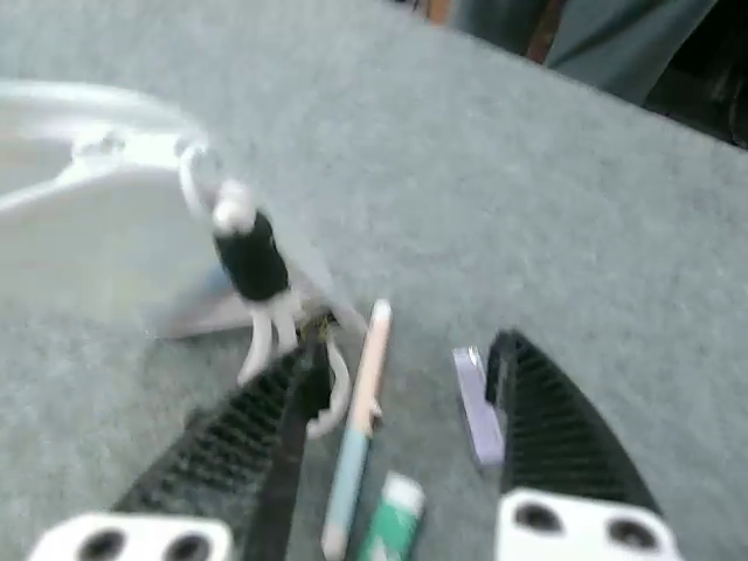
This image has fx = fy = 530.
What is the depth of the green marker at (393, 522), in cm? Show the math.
Real size ≈ 2.2 cm
Edge pixels: (373, 515), (416, 530)
Size in the image = √((416 − 373)² + (530 − 515)²) = 46 px
Distance from the camera = focal length × real size ÷ size in the image = 530 × 2.2 ÷ 46 = 25.3 cm
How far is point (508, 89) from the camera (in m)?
0.41
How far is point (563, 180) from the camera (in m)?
0.37
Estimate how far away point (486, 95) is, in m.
0.41
